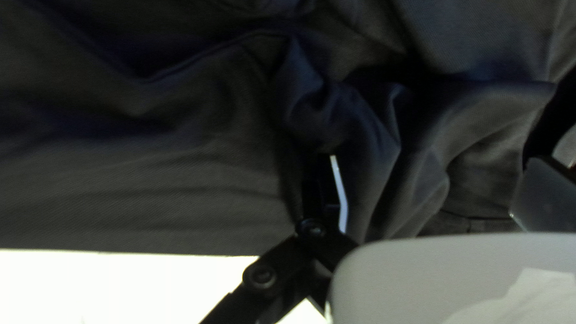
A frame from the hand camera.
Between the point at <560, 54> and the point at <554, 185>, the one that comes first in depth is the point at <554, 185>.
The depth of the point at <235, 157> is 147 millimeters.
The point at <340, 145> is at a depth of 146 millimeters.
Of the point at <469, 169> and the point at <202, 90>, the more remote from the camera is the point at <469, 169>.
